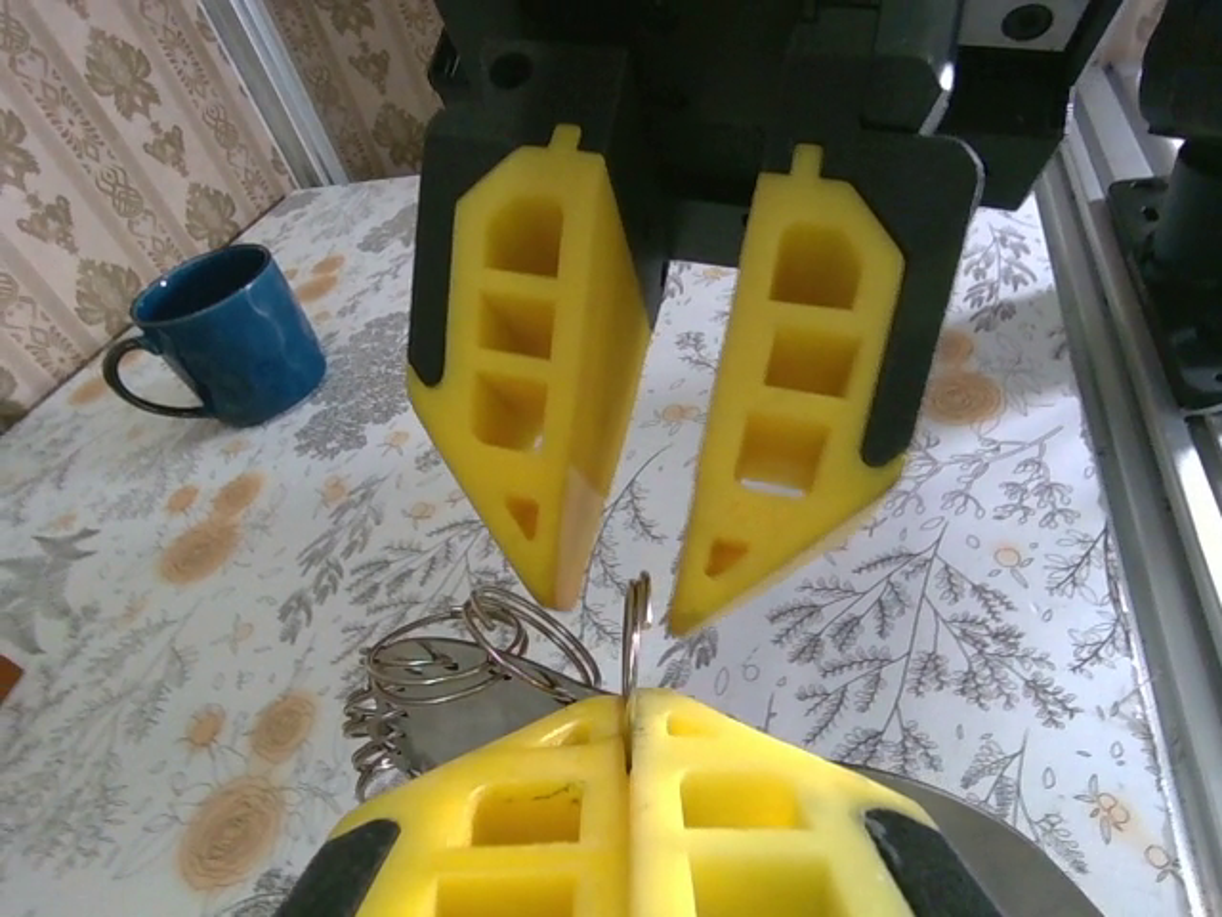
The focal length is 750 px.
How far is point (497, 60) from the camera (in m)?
0.10
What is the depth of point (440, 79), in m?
0.13
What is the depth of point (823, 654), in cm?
27.5
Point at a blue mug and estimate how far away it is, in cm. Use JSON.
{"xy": [222, 316], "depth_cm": 42.3}
